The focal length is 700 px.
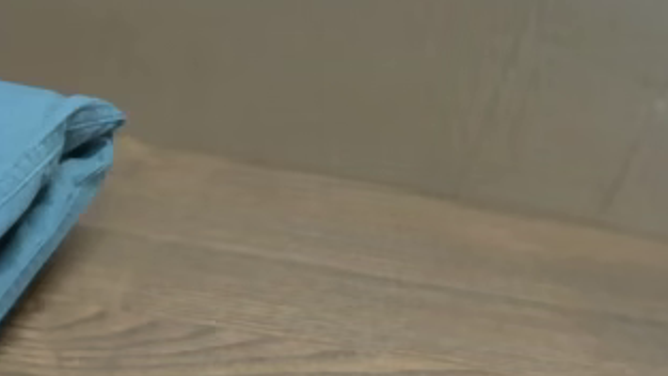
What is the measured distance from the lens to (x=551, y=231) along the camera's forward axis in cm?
64.0

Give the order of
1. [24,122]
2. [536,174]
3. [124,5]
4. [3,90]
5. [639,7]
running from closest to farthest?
1. [24,122]
2. [3,90]
3. [124,5]
4. [639,7]
5. [536,174]

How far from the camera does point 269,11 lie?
561 mm

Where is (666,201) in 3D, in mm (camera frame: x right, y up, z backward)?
(312, -15, -675)

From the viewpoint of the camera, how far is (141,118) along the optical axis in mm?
593

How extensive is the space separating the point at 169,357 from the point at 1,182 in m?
0.123

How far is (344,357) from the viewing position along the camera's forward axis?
15.51 inches

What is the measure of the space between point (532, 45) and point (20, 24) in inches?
16.28

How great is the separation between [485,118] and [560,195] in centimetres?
11.2

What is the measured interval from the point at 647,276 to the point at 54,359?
48.8 cm

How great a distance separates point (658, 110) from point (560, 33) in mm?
121

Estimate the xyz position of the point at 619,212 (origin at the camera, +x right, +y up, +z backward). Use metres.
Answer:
(0.270, -0.025, -0.678)

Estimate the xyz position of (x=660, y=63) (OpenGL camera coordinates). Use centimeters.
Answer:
(27.2, 10.3, -61.1)

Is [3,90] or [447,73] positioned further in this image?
[447,73]

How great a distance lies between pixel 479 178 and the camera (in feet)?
2.127

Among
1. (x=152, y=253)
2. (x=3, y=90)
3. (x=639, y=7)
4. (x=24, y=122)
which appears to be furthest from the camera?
(x=639, y=7)

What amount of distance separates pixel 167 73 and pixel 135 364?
0.982ft

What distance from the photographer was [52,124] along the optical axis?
34.0 centimetres

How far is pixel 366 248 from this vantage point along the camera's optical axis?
20.53 inches

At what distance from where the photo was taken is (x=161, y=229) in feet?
1.540

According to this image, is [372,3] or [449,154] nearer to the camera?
[372,3]

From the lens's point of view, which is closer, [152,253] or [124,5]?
[152,253]

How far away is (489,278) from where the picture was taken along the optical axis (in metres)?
0.529
